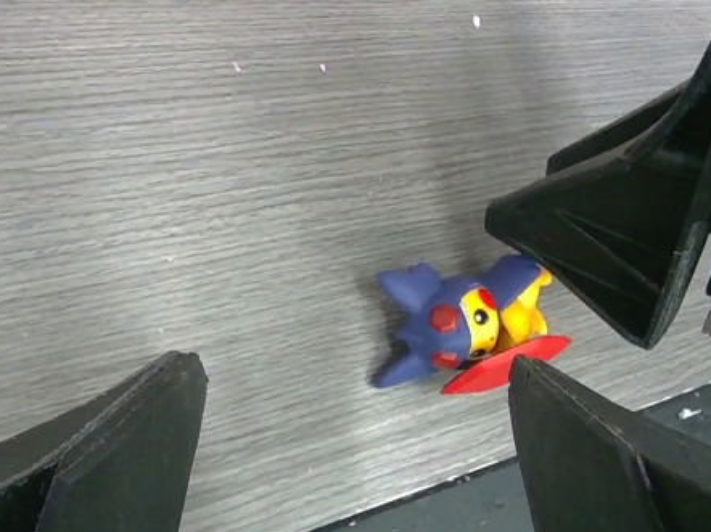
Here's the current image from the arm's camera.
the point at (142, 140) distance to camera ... 0.224m
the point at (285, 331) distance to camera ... 0.232m
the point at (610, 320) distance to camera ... 0.209m
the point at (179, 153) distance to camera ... 0.228m
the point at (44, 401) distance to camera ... 0.200m
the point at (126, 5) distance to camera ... 0.229m
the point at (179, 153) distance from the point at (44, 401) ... 0.095m
